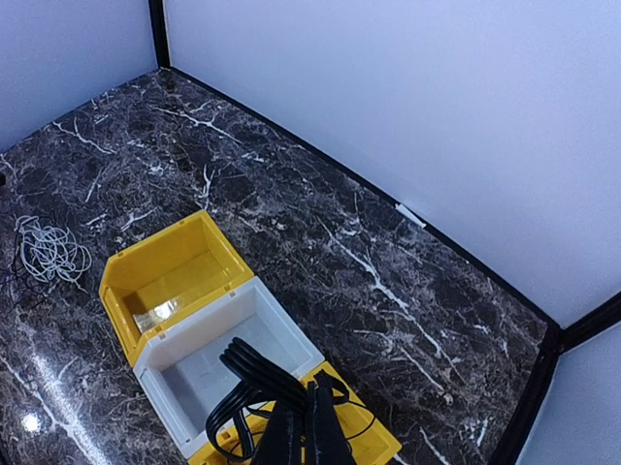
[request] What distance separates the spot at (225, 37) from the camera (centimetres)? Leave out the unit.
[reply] 63.4
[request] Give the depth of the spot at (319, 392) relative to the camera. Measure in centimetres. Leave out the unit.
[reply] 8.6
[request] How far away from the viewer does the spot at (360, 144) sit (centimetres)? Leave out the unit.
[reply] 57.1
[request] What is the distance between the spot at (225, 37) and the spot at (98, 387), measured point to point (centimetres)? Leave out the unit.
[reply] 70.0
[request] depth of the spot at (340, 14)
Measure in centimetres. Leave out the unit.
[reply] 43.6
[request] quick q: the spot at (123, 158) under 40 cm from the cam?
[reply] No
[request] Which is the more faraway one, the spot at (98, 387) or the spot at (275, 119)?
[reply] spot at (275, 119)
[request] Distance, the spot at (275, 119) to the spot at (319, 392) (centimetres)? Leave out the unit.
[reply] 67.3
